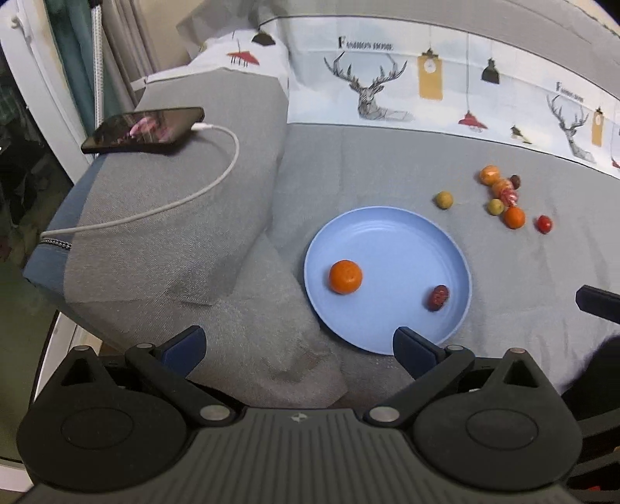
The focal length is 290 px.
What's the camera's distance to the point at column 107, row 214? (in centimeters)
20.7 centimeters from the camera.
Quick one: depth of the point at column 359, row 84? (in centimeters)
The depth is 56.5 centimeters.
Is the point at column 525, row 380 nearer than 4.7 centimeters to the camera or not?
no
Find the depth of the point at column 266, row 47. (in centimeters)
Around 48.8 centimeters.
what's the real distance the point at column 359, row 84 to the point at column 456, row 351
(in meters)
About 0.647 meters, straight-line.
